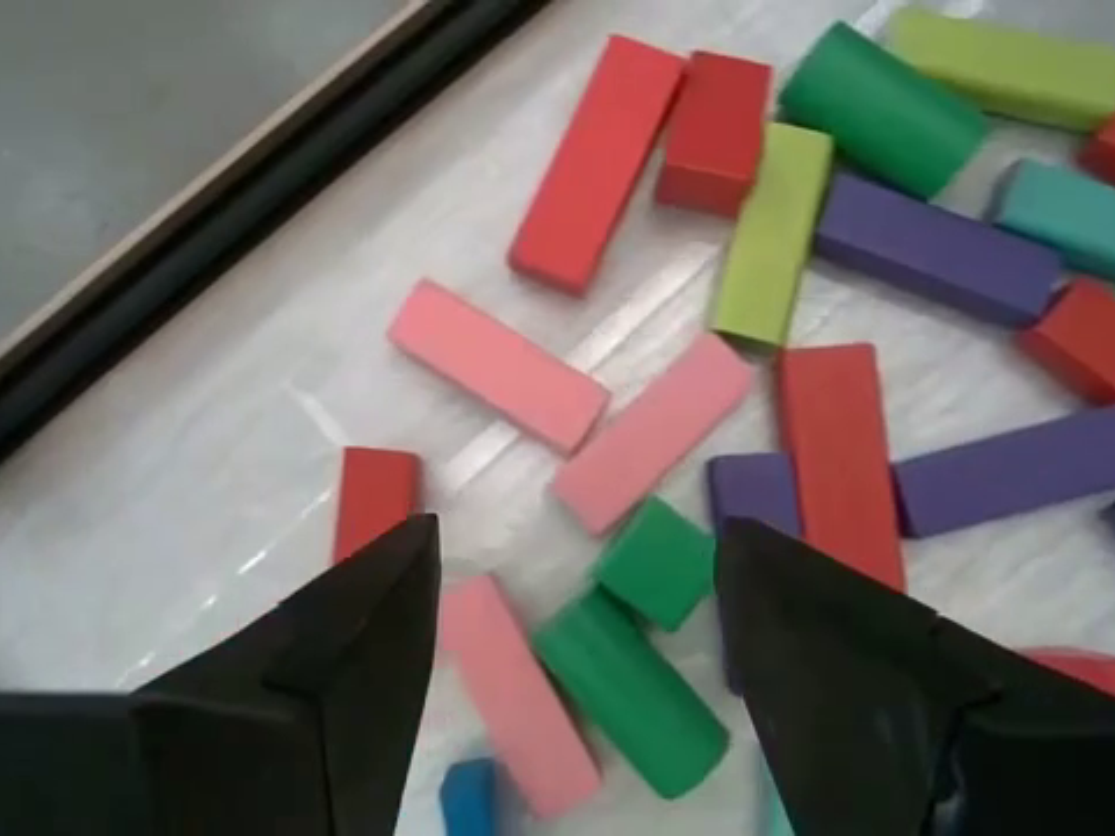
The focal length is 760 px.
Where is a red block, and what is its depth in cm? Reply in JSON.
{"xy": [598, 163], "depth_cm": 25.8}
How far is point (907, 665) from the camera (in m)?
0.06
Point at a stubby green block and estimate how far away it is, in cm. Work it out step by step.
Pixel: (660, 563)
Opposite edges: (618, 533), (704, 596)
Size in pixels = √((704 − 618)² + (596 − 533)²) = 107 px
Real size ≈ 3.1 cm
Depth = focal length × real size / size in pixels = 760 × 3.1 / 107 = 22.0 cm
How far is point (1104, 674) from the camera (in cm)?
21.1
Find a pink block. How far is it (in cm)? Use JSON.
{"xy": [498, 363], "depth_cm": 25.1}
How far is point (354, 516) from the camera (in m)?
0.25
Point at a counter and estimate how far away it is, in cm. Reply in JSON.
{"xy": [200, 463], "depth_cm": 27.2}
